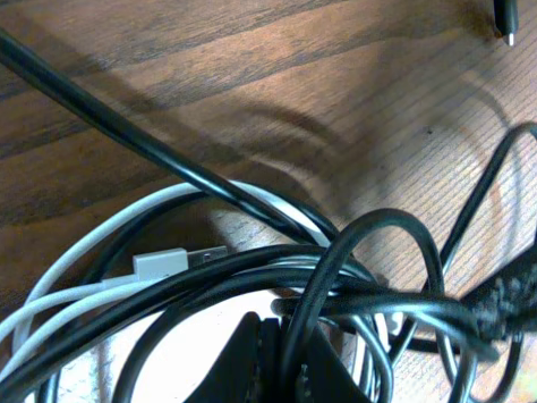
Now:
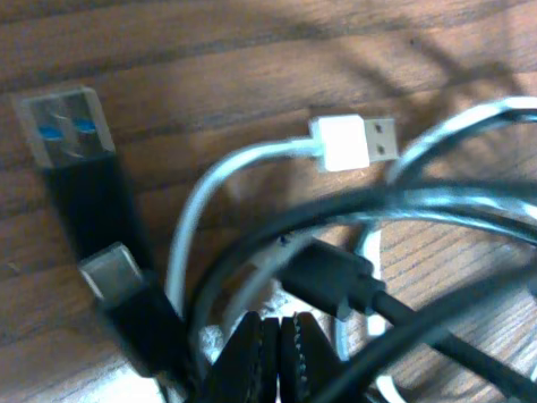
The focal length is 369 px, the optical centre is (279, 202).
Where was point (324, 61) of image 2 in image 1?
[82, 20]
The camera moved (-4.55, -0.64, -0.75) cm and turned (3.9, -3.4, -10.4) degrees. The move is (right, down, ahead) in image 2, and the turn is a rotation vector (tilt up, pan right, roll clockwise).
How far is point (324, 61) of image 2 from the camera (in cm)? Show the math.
Match in image 1: (82, 20)
Lens distortion: small
With the camera's turn undone = (82, 20) rotated by (-3.9, 3.4, 10.4) degrees = (146, 26)
Parallax in x = 146 − 324 = -178 px
Pixels from centre = 146 − 279 = -133 px
Depth = (focal length × move right − pixels from centre × move ahead) ÷ parallax = (369 × (-4.55) − (-133) × (-0.75)) ÷ (-178) = (-1678.95 − 99.75) ÷ (-178) = -1778.7 ÷ (-178) = 10.0 cm
